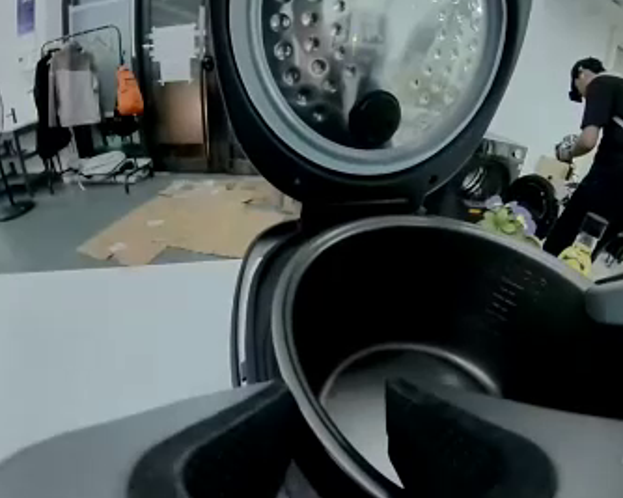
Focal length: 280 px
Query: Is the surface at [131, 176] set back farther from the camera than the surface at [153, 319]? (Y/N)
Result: Y
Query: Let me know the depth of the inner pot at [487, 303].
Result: 0.16 metres
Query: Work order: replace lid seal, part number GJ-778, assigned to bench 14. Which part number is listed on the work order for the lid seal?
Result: The part number listed is GJ-778.
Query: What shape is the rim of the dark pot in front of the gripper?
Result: The rim of the pot is round.
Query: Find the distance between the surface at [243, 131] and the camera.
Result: 0.18 metres
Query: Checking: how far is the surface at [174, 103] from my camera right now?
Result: 2.52 metres
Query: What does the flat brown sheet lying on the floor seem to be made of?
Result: Cardboard
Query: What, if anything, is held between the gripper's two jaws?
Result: Nothing visible
